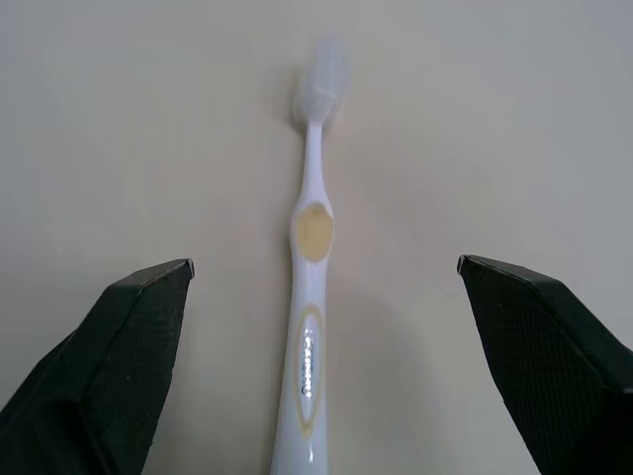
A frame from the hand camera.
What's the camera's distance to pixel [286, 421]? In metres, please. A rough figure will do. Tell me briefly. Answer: Approximately 0.11 meters.
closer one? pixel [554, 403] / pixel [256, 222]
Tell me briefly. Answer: Should be pixel [554, 403].
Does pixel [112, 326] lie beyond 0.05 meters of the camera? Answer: yes
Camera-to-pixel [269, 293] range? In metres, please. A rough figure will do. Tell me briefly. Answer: It's roughly 0.13 meters from the lens.
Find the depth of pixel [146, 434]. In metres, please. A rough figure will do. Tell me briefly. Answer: Approximately 0.07 meters.
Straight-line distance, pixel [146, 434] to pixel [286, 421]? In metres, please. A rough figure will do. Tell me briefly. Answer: Just about 0.04 meters.
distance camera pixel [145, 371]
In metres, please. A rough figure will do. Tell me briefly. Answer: It's 0.07 meters away.
